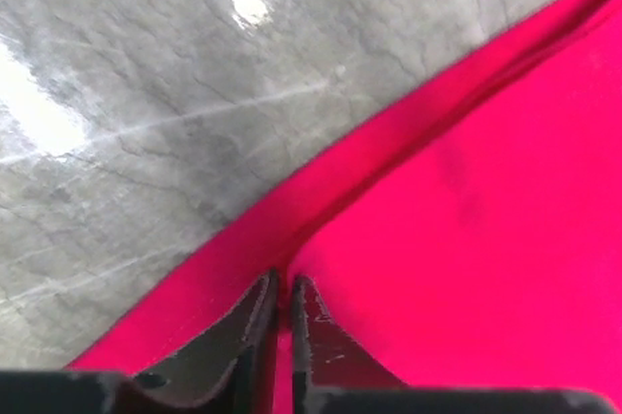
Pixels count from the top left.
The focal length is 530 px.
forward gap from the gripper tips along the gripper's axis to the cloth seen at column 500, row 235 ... 0.9 in.
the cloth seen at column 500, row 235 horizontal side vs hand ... Right.
